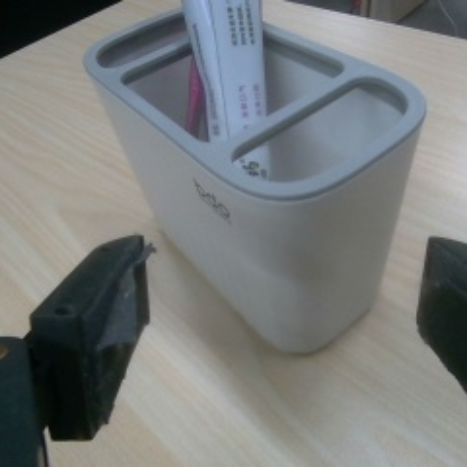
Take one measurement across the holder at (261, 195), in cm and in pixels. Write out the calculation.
Actual size: about 13.8 cm
Opposite edges: (120, 145), (396, 220)
Size in the image = sqrt((396 - 120)^2 + (220 - 145)^2) = 286 px
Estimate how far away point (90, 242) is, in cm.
27.2
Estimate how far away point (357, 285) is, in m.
0.187
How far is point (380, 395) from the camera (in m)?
0.192
